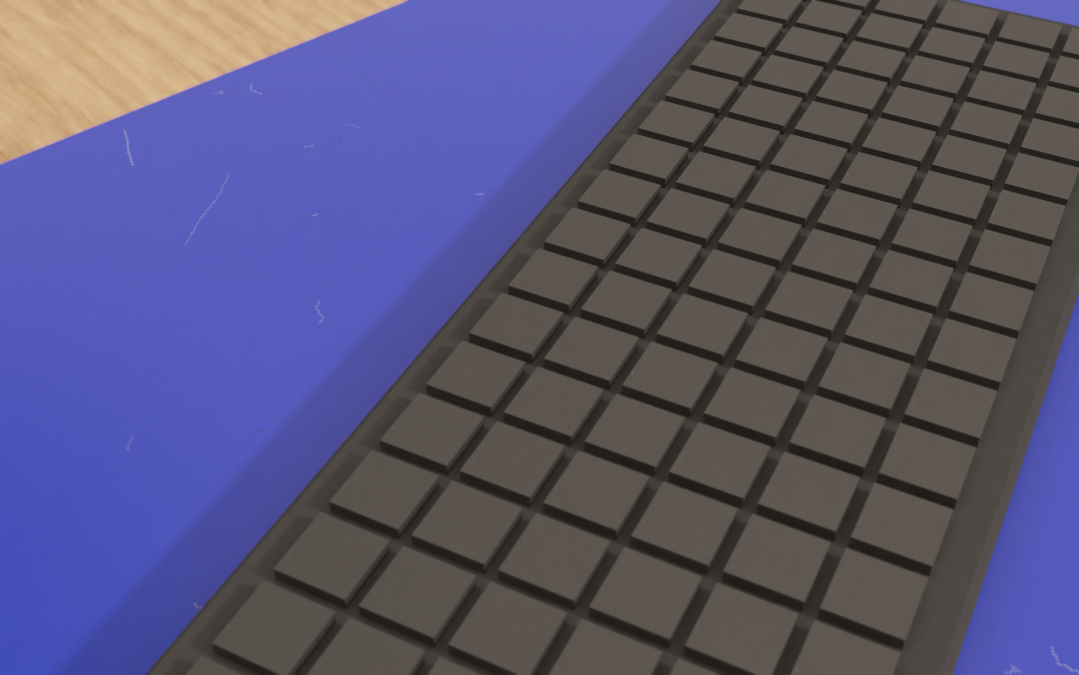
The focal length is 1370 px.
<question>Depth reading at the keyboard seen at [715, 380]? [cm] A rough figure will do. Tell me briefly.</question>
<answer>Roughly 30 centimeters from the viewpoint.</answer>
<question>Camera-to-pixel [1076, 320] range? [cm] A rough figure will do. Answer in a sentence.</question>
<answer>It's about 34 centimeters away.</answer>
<question>Compare the depth of pixel [659, 524] and pixel [397, 207]; which is closer to the camera? Tell me briefly.</question>
<answer>Going with pixel [659, 524].</answer>
<question>How much distance separates the camera from pixel [365, 193]? [cm] A rough figure will do. Tell me briefly.</question>
<answer>38 centimeters, roughly.</answer>
<question>How far is pixel [743, 52] from where the picture was taken? [cm] A rough figure will do. Answer in a sentence.</question>
<answer>It's roughly 40 centimeters from the lens.</answer>
